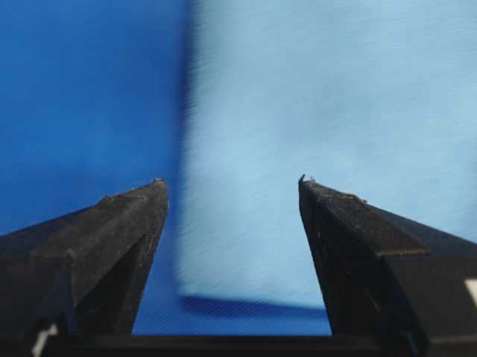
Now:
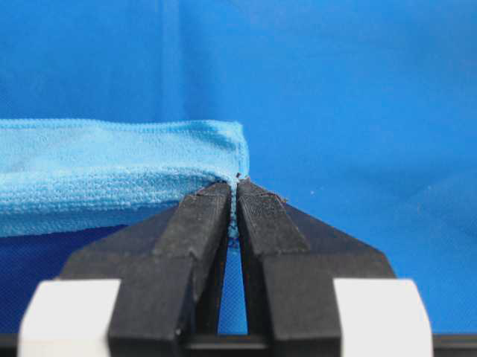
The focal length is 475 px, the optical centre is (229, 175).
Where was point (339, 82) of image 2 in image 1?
out of view
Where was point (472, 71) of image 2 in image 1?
out of view
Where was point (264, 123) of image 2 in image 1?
out of view
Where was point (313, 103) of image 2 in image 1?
out of view
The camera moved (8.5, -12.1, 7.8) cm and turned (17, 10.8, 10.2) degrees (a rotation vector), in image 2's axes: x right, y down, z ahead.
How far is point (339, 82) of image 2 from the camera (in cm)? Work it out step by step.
Same point in image 1: out of view, so can't triangulate
Estimated depth ≈ 26.3 cm
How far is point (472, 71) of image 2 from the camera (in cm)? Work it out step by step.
Same point in image 1: out of view, so can't triangulate
Estimated depth ≈ 28.4 cm
